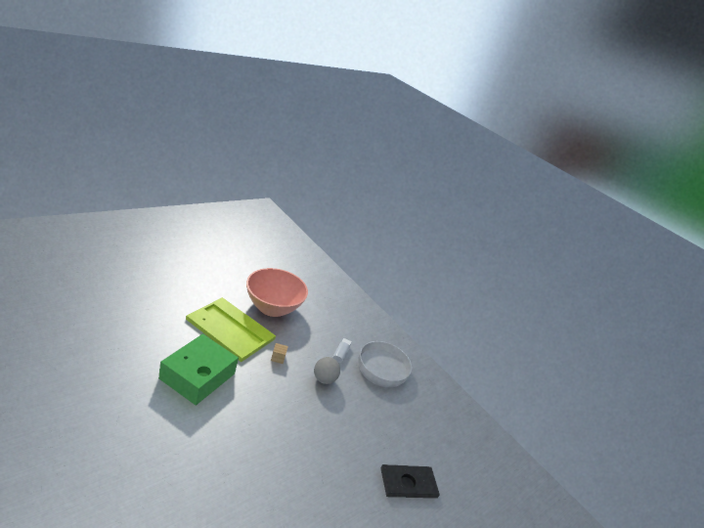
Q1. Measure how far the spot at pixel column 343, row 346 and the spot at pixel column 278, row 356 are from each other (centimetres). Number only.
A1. 12.3

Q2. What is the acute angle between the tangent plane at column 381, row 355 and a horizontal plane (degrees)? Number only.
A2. 1

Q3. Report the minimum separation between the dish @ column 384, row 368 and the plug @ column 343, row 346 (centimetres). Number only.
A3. 2.0

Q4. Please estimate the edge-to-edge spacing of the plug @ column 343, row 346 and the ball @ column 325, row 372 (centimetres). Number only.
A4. 2.9

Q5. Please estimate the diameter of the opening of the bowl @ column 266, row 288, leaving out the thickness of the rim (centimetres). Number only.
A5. 10.6

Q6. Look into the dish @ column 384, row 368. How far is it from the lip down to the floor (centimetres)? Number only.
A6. 1.6

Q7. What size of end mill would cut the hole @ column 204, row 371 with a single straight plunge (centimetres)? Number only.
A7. 2.0

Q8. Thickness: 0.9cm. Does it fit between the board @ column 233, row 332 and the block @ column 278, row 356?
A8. Yes

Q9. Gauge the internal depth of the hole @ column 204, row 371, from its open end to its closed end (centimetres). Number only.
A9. 1.4

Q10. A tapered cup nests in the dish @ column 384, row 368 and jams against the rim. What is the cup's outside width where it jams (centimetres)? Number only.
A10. 9.1

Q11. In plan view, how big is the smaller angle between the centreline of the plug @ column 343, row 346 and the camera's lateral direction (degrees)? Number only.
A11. 72

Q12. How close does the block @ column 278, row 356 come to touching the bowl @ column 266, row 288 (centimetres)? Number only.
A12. 6.6

